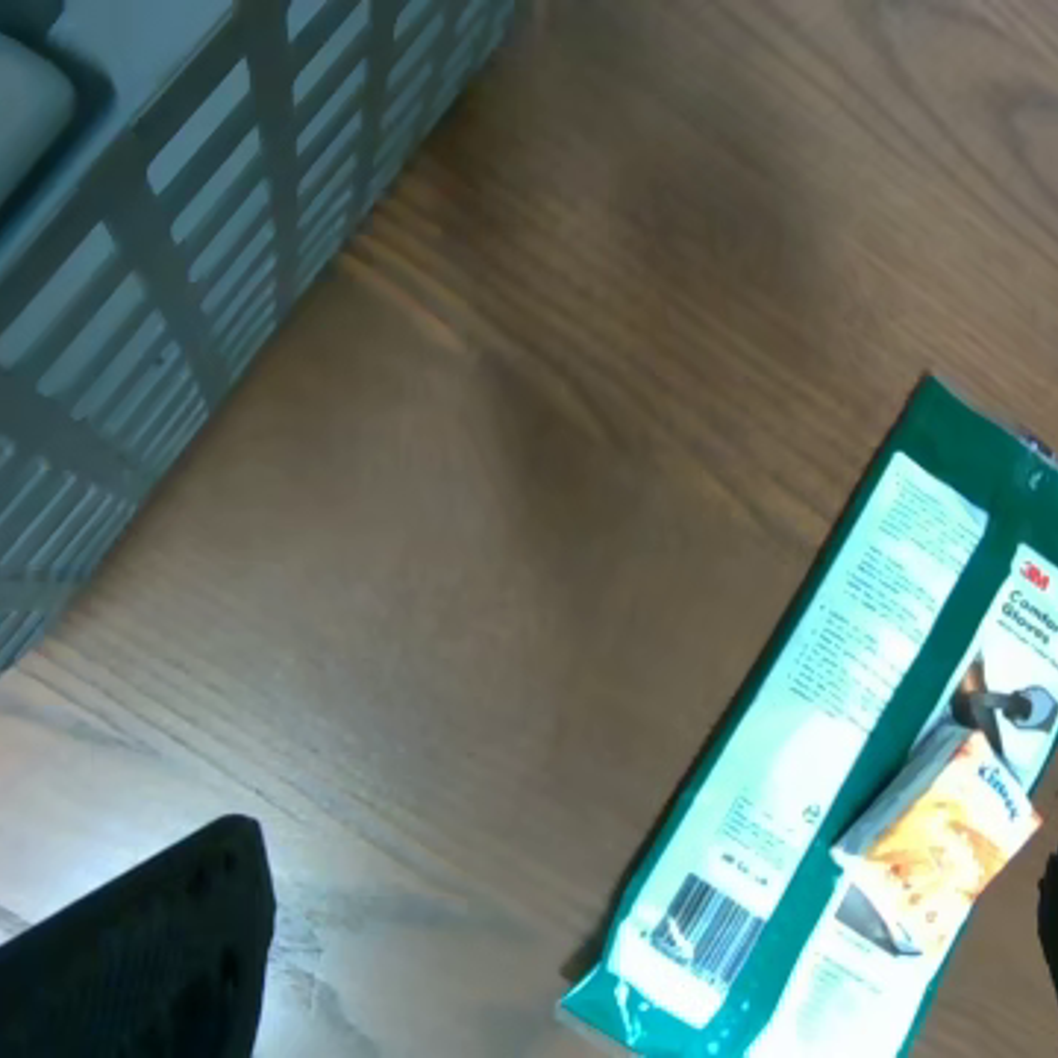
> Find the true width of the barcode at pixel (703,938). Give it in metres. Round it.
0.04
